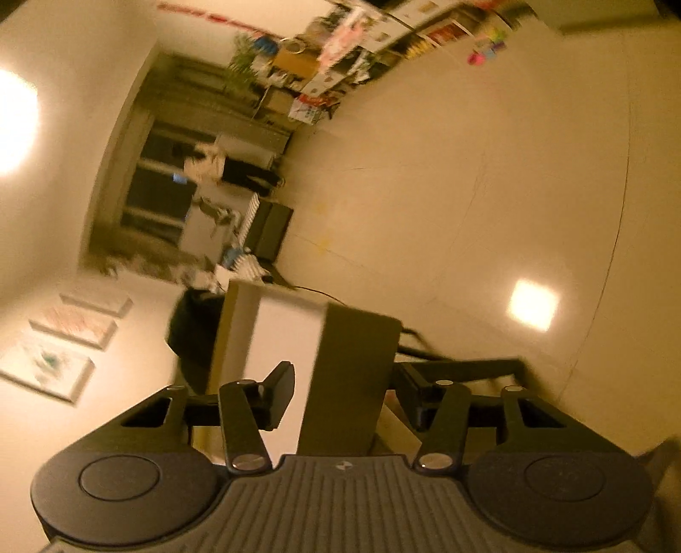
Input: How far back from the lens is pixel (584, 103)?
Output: 713 mm
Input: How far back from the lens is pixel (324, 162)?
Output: 2746 mm
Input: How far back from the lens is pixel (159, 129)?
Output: 3768 mm
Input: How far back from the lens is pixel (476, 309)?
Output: 1046 mm
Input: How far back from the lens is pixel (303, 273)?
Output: 2455 mm
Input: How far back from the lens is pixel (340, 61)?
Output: 2194 mm
